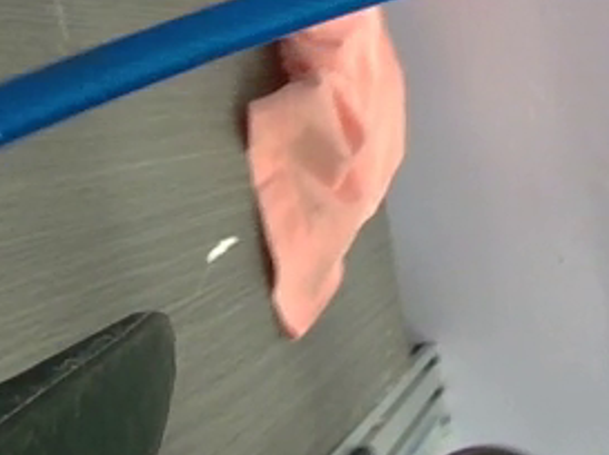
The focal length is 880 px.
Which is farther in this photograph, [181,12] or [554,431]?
[554,431]

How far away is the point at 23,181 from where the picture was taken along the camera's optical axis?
354 millimetres

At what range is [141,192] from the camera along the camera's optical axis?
422 mm

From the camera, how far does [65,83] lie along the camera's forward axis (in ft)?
0.63

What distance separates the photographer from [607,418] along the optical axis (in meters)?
0.77

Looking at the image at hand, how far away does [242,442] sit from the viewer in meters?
0.48

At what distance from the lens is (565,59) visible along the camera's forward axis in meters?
0.72

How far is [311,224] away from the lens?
53.9 centimetres

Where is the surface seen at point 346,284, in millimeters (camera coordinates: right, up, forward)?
(32, -41, 638)

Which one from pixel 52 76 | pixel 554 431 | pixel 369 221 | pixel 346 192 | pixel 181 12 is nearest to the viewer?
pixel 52 76

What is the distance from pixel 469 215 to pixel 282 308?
0.30 m

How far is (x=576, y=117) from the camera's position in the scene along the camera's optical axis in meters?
0.73

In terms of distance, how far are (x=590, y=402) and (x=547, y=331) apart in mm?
77

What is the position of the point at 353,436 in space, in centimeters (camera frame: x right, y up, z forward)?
(3.6, -14.7, 61.6)

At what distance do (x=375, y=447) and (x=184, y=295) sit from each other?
0.879ft

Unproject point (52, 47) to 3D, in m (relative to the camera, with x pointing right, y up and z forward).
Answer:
(-0.102, 0.074, 0.378)

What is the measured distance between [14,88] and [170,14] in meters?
0.28

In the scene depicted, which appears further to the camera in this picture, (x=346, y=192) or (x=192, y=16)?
(x=346, y=192)

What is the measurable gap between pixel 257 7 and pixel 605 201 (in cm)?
59.4

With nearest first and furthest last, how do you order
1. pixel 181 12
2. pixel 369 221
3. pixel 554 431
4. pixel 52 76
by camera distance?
pixel 52 76 < pixel 181 12 < pixel 369 221 < pixel 554 431

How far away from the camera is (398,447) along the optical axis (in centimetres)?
69.6

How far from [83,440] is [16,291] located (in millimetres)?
243
